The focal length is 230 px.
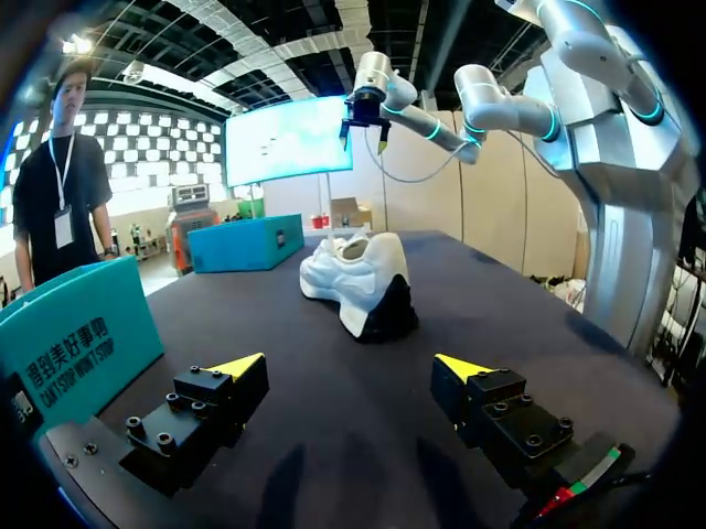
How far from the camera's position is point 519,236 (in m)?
2.094

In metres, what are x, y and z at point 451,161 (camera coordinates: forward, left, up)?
(2.041, -1.024, 1.106)

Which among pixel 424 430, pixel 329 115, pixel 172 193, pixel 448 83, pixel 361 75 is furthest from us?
pixel 448 83

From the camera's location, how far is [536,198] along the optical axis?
189.6cm

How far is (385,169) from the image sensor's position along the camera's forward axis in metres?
2.265

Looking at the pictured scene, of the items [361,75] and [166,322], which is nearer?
[166,322]

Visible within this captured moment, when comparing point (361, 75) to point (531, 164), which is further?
point (531, 164)

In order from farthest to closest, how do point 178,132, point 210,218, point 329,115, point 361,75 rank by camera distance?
point 178,132 > point 210,218 > point 329,115 > point 361,75

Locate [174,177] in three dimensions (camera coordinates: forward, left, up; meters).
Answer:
(5.078, 5.255, 2.738)

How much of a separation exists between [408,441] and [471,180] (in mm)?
2490

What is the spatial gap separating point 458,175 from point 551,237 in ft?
4.529

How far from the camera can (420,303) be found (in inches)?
14.34

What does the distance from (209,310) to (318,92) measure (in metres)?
7.079

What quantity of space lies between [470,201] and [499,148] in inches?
27.77

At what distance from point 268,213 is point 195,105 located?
616.0 centimetres

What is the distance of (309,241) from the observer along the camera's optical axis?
107.3cm

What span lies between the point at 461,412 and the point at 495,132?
270.5cm

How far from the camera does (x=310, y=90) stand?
4873 mm

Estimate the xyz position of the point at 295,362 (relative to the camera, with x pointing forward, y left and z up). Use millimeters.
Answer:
(240, 62, -103)

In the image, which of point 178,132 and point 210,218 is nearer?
point 210,218

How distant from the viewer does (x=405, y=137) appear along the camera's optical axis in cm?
209.2

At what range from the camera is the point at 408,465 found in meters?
0.113

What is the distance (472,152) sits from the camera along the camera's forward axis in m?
0.761
